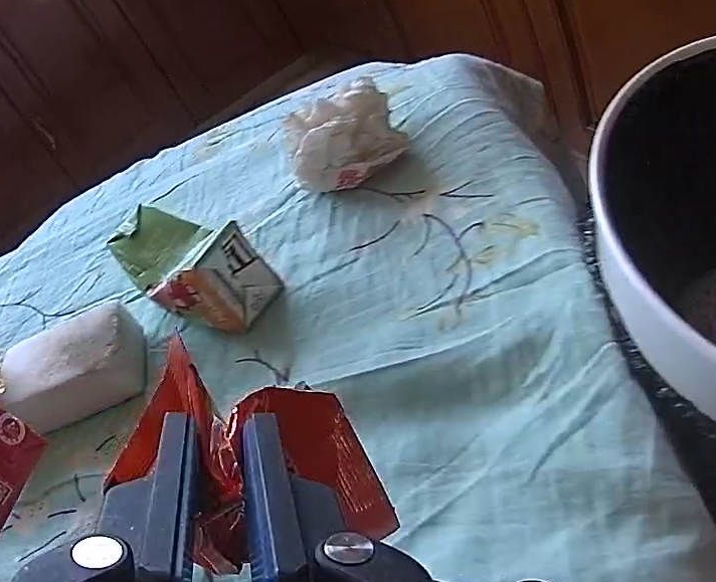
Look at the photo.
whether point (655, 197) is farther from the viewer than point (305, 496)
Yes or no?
yes

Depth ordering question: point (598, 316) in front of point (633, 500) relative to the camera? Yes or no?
no

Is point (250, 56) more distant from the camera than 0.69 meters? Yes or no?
yes

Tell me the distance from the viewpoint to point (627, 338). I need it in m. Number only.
0.203

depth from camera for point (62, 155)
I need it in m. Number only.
1.392

